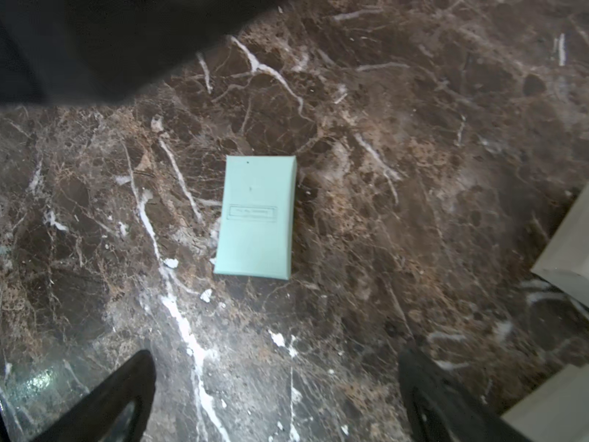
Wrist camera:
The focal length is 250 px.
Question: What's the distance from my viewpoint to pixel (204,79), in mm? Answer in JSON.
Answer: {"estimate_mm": 221}

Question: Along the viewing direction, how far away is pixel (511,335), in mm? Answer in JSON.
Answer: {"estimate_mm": 173}

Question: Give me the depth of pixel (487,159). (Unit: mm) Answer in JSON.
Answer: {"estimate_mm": 194}

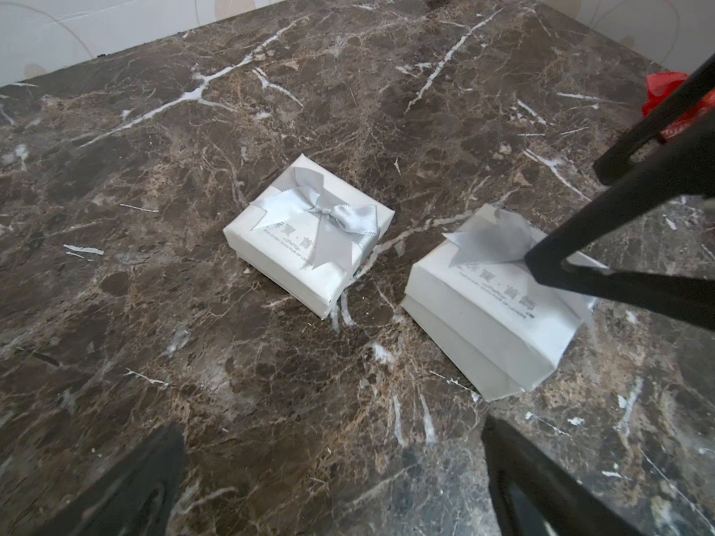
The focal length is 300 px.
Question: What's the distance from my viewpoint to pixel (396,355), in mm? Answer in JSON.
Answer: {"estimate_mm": 187}

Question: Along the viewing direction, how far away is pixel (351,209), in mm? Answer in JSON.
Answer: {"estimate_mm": 179}

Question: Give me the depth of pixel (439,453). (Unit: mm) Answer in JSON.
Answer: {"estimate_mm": 168}

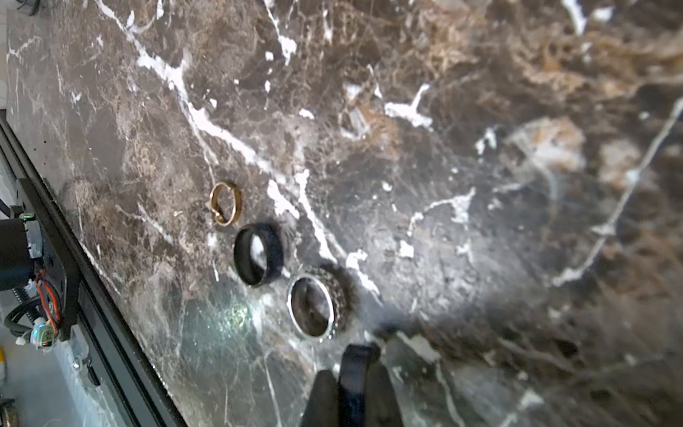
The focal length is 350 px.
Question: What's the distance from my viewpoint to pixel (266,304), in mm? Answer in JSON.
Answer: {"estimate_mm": 148}

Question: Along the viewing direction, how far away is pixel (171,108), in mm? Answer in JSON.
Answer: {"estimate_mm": 185}

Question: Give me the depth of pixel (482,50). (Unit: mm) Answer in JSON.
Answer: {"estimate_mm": 82}

